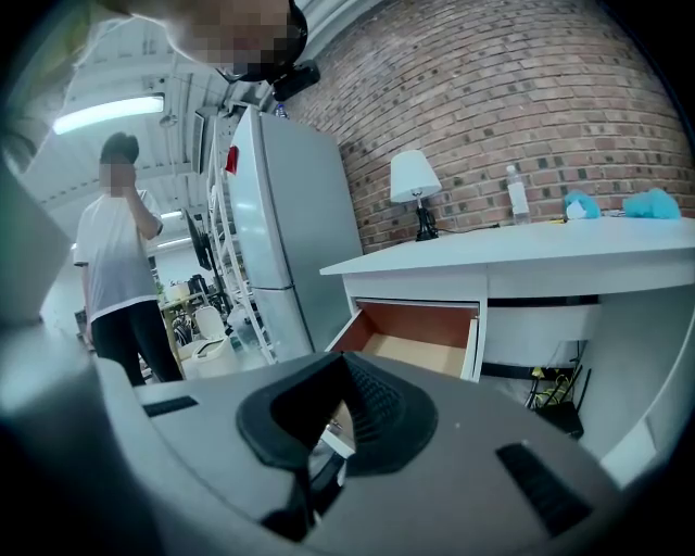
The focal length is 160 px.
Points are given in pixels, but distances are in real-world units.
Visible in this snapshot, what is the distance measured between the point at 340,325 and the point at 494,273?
72.5 cm

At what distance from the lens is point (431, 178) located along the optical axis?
0.531 metres

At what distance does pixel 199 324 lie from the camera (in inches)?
36.94

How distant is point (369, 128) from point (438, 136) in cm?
41.1

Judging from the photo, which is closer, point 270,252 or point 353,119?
point 270,252

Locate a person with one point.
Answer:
[114,273]

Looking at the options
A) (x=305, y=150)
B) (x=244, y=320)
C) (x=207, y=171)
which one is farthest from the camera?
(x=207, y=171)

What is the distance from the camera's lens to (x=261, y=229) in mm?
624

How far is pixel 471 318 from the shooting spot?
0.834 feet

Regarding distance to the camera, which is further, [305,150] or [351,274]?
[305,150]

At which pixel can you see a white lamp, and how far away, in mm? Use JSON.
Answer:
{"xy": [415, 179], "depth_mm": 535}

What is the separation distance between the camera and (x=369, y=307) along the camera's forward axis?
432mm

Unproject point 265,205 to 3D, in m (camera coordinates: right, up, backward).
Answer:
(-0.295, 0.254, -0.578)

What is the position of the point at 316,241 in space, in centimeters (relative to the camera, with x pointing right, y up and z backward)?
(-12.0, 14.0, -75.1)

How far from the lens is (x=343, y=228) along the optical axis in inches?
34.85

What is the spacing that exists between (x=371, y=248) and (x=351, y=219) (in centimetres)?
21.9

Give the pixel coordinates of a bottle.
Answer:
[518,197]

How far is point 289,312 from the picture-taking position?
0.647 meters

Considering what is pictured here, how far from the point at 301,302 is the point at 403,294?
465mm

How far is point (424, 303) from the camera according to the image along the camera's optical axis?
12.22 inches
